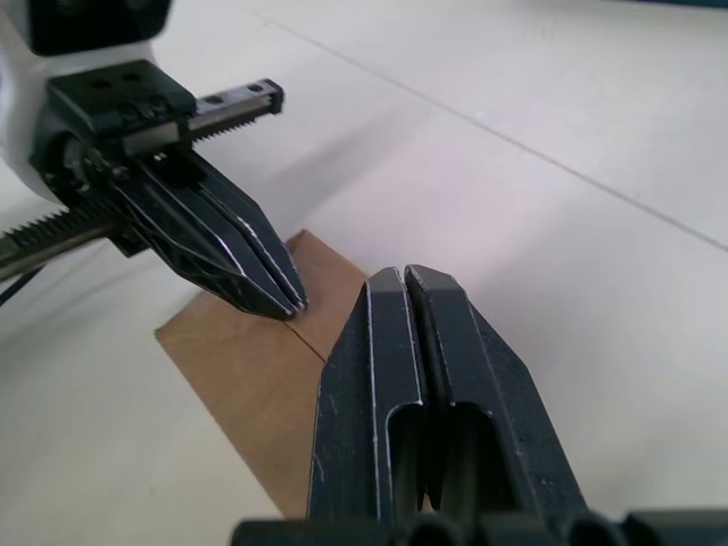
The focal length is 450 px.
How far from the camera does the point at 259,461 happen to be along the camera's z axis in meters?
0.12

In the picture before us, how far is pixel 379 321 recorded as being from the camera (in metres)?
0.07

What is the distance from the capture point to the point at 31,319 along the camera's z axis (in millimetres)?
251

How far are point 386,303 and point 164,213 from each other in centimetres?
9.3

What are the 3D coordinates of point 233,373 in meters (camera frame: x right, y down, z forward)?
(-0.039, 0.031, 0.135)

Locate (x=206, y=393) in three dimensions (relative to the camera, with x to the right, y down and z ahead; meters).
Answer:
(-0.046, 0.036, 0.131)

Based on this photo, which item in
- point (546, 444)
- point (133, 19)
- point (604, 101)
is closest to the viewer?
point (546, 444)

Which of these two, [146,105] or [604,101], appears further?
[604,101]

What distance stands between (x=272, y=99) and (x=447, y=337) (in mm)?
151

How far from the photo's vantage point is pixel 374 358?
65mm

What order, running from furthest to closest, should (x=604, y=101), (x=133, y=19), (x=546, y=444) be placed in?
(x=604, y=101) → (x=133, y=19) → (x=546, y=444)

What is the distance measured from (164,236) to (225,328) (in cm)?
3.4

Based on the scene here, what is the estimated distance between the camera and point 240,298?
131 mm

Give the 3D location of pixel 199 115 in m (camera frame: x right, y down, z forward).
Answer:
(-0.057, -0.055, 0.157)

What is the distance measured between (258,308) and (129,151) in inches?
2.56

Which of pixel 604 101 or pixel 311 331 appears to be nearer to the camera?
pixel 311 331

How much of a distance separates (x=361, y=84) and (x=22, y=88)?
0.28 metres

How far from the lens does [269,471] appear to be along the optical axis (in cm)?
11.4

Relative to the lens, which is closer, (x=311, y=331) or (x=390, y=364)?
(x=390, y=364)

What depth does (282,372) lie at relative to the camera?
13.3 centimetres

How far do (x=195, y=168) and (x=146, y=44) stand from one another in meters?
0.04

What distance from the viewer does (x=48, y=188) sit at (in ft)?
0.51

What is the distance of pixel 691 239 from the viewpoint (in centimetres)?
22.4
